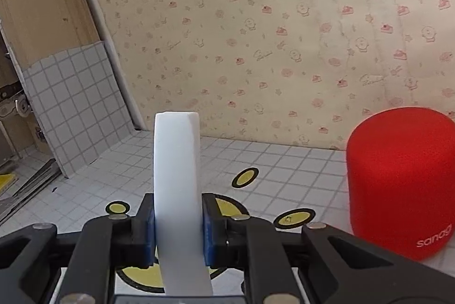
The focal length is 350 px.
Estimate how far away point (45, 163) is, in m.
0.53
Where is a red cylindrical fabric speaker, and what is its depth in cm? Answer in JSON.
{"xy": [404, 156], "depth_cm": 15.6}
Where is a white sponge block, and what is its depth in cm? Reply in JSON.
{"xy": [179, 223], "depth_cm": 10.9}
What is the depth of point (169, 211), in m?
0.11
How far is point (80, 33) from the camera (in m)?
0.46
